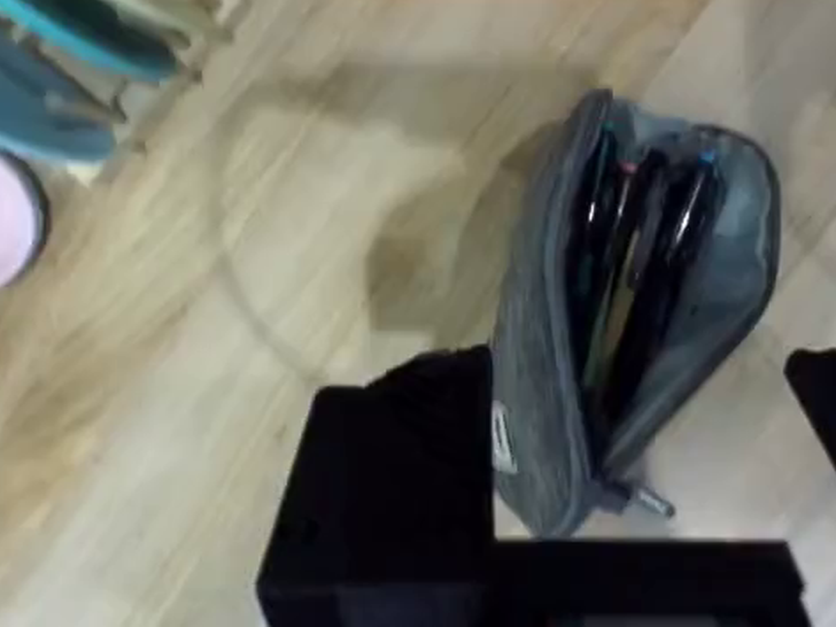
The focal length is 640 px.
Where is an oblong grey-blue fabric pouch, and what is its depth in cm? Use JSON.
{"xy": [553, 486], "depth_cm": 30.7}
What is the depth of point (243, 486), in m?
0.376
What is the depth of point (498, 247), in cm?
36.7
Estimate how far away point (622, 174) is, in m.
0.332
